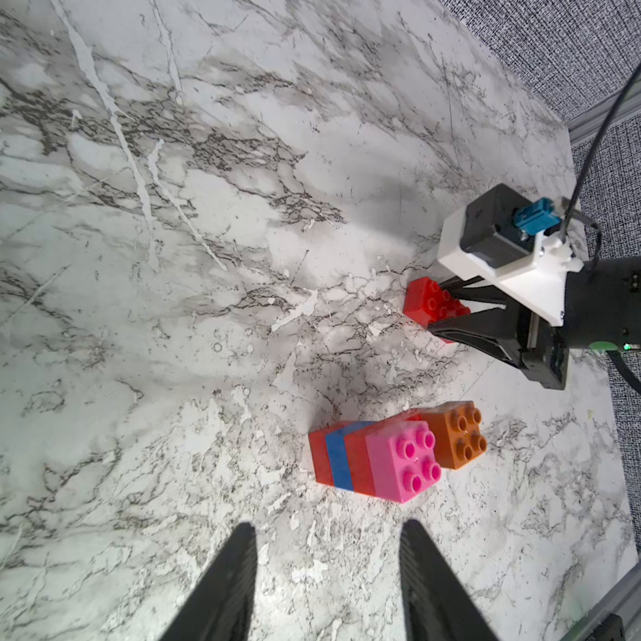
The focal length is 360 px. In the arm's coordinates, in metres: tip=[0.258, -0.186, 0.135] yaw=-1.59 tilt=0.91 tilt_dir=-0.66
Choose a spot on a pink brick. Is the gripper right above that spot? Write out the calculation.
Pink brick: pixel (400, 445)
Where the gripper would land: (323, 537)
Offset right in the picture ≈ 0.082 m
Offset up in the picture ≈ 0.017 m
Picture right, in the arm's axes = (cos(yaw), sin(yaw)) = (cos(-1.59), sin(-1.59)) = (-0.019, -1.000)
Picture up, in the arm's axes = (-sin(yaw), cos(yaw)) = (1.000, -0.019)
Move = offset right × picture right + offset up × picture up = 0.082 × (-0.019, -1.000) + 0.017 × (1.000, -0.019) = (0.015, -0.082) m
New position = tip + move = (0.258, -0.186) + (0.015, -0.082) = (0.273, -0.268) m
Distance to move = √(0.015² + (-0.082)²) = 0.083 m
Lined up (within 0.02 m)? 0.083 ≥ 0.02, so no
